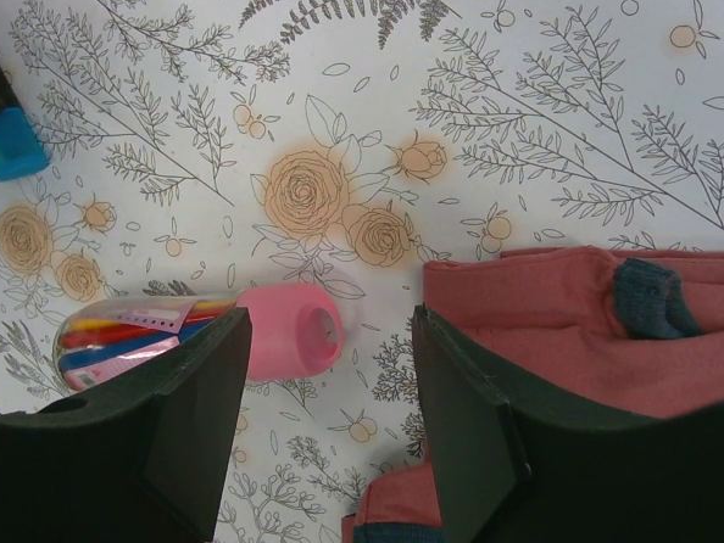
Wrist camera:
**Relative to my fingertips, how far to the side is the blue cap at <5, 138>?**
Roughly 0.171m to the left.

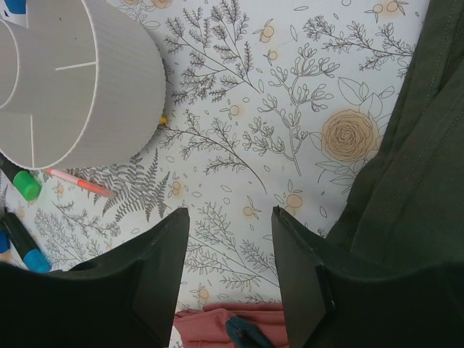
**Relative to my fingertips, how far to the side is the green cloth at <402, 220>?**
Roughly 0.106m to the right.

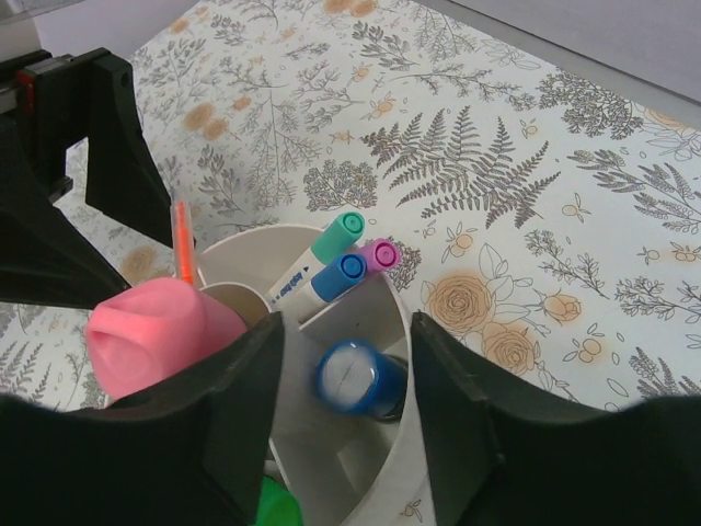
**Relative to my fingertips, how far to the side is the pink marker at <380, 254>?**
Roughly 0.012m to the right.

